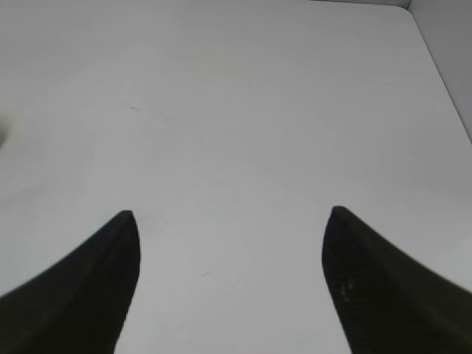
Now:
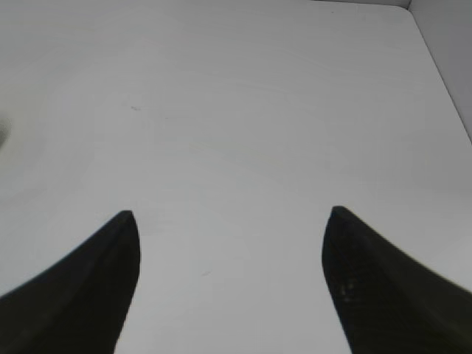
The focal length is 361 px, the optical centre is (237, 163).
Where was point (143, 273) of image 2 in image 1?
[143, 273]
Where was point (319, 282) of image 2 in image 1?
[319, 282]
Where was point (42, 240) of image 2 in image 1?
[42, 239]
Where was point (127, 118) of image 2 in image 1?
[128, 118]
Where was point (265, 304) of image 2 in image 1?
[264, 304]
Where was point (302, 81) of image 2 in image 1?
[301, 81]
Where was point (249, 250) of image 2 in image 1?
[249, 250]
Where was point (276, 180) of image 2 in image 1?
[276, 180]
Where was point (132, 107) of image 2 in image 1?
[132, 107]
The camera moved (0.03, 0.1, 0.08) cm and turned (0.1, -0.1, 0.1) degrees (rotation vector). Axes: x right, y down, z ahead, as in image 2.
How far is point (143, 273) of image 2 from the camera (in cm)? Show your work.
Match in image 1: (143, 273)
Lens distortion: small
With the camera's turn undone = (143, 273) rotated by (-0.1, 0.1, -0.1) degrees = (144, 274)
Parallax in x = 144 − 143 = 1 px, too small to triangulate
Estimated depth ≈ 32.1 cm
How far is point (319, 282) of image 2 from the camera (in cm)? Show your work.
Match in image 1: (319, 282)
Lens distortion: small
With the camera's turn undone = (319, 282) rotated by (-0.1, 0.1, -0.1) degrees = (320, 283)
Parallax in x = 320 − 319 = 1 px, too small to triangulate
Estimated depth ≈ 32.2 cm
